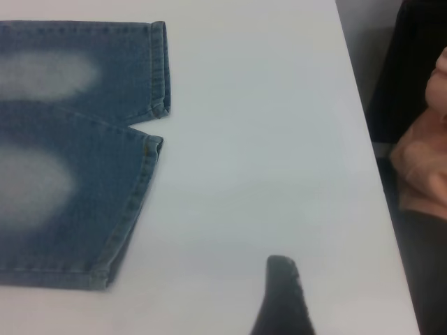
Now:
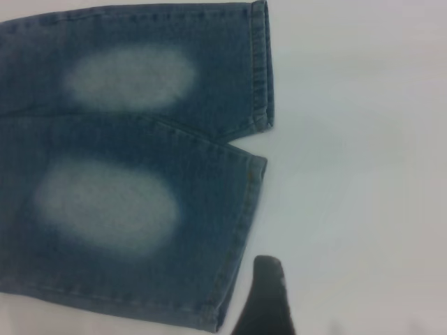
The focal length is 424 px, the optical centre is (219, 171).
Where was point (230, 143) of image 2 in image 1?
[129, 126]
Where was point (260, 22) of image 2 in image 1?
[158, 36]
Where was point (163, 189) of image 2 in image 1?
[59, 165]
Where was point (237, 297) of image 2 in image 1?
[129, 256]
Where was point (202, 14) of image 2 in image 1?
[106, 29]
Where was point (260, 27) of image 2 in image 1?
[159, 40]
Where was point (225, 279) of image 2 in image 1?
[119, 240]
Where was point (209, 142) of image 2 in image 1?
[108, 125]
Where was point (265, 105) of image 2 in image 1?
[162, 96]
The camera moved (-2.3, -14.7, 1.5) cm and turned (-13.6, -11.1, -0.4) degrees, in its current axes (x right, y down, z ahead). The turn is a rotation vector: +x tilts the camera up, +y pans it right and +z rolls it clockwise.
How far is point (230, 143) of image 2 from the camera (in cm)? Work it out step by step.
Same point in image 1: (129, 126)
Lens distortion: small
Corrected for the turn = (129, 126) rotated by (13.6, 11.1, 0.4) degrees = (211, 21)
Shift in y = 21 − 143 = -122 px
Pixels from centre = 21 − 171 = -150 px
Depth = (focal length × move down − pixels from centre × move ahead) / shift = (424 × (-14.7) − (-150) × 1.5) / (-122) = (-6232.8 − (-225)) / (-122) = -6007.8 / (-122) = 49.2 cm
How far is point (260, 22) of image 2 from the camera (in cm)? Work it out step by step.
Same point in image 1: (158, 36)
Lens distortion: small
Corrected for the turn = (158, 36) rotated by (13.6, 11.1, 0.4) degrees = (240, -85)
Shift in y = -85 − 22 = -107 px
Pixels from centre = -85 − 171 = -256 px
Depth = (focal length × move down − pixels from centre × move ahead) / shift = (424 × (-14.7) − (-256) × 1.5) / (-107) = (-6232.8 − (-384)) / (-107) = -5848.8 / (-107) = 54.7 cm
